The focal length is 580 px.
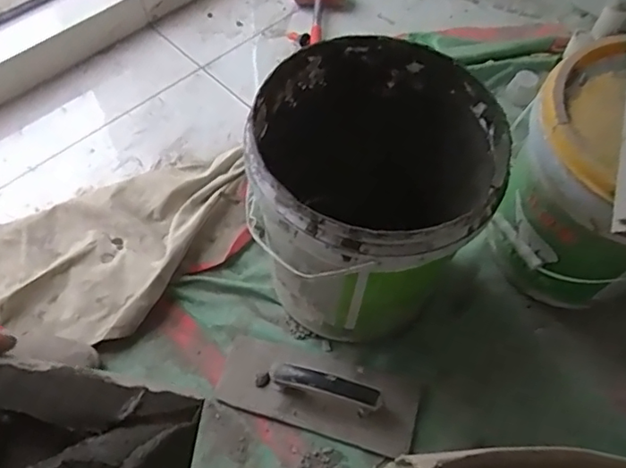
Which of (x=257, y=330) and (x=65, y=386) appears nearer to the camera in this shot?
(x=65, y=386)

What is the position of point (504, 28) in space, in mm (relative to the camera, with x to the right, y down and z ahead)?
(487, -523, 1468)

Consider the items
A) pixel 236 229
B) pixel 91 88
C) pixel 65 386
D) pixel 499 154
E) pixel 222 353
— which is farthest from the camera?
pixel 91 88

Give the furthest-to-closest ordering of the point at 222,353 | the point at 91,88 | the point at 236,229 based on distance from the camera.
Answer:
the point at 91,88 > the point at 236,229 > the point at 222,353

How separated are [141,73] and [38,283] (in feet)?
1.842

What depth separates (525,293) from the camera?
980mm

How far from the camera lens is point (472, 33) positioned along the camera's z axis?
56.08 inches

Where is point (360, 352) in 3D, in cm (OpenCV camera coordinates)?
(7.7, 19.0, 92.6)

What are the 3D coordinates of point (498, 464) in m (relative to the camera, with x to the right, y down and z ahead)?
(0.219, 0.273, 0.683)

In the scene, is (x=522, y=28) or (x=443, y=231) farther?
(x=522, y=28)

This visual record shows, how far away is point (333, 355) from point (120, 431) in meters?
0.567

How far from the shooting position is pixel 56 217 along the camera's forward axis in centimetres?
103.3

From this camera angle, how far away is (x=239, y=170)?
1.073 metres

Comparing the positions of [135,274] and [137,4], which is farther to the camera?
[137,4]

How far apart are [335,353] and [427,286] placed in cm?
19.5

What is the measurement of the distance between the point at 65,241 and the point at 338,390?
54.7 cm

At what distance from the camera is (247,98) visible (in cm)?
123.5

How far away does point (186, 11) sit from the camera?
1.352 meters

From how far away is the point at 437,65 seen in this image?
779 millimetres

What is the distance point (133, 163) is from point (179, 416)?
32.34 inches

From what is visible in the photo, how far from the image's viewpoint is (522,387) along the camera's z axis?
0.865 m

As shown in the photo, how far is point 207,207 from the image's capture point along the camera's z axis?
1.046 metres

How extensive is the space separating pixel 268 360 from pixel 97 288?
0.309 metres
